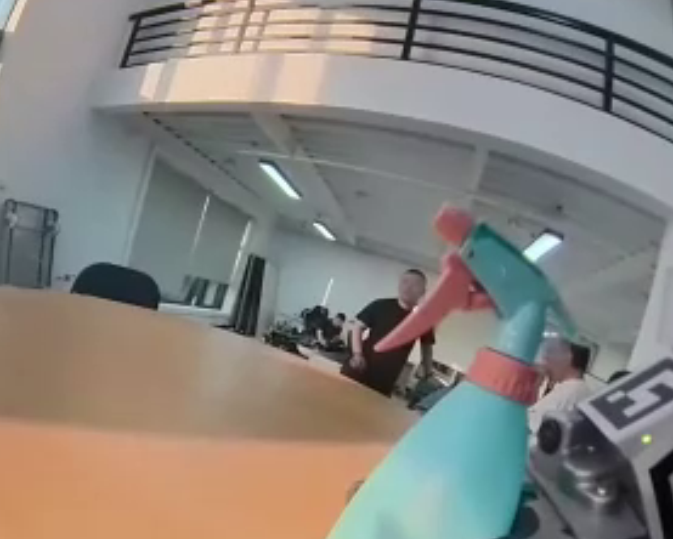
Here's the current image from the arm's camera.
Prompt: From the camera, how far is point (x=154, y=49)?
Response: The depth is 362 centimeters.

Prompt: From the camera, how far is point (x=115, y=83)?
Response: The depth is 341 centimeters.

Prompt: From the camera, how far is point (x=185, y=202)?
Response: The depth is 548 centimeters.

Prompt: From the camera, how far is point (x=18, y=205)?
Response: The depth is 278 centimeters.

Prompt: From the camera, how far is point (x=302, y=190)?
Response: The depth is 562 centimeters.

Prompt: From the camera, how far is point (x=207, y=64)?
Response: The depth is 316 centimeters.

